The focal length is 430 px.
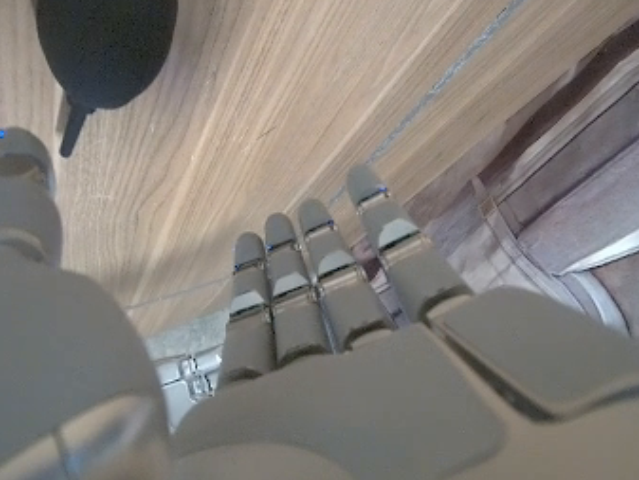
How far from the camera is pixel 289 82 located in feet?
1.059

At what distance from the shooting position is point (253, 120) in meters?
0.343

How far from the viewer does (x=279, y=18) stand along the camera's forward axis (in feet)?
0.861

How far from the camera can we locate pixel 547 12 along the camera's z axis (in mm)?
428

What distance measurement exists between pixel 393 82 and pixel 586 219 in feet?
1.139

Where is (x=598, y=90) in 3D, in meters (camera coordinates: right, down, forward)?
(0.336, -0.167, 0.568)

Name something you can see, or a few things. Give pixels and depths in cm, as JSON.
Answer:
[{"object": "blower", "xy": [109, 10], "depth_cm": 15.9}]

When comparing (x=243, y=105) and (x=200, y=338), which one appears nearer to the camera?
(x=243, y=105)

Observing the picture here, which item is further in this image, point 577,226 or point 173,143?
point 577,226

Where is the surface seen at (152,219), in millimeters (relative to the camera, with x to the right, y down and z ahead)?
(-165, -19, 404)

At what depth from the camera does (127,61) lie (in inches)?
6.88

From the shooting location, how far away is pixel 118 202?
34.7cm

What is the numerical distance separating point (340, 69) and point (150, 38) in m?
0.195

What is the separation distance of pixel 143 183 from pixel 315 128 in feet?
0.535

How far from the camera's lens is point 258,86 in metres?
0.309

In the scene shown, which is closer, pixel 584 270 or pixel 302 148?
pixel 302 148

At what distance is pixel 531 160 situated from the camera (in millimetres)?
624

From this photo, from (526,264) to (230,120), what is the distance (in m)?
0.487
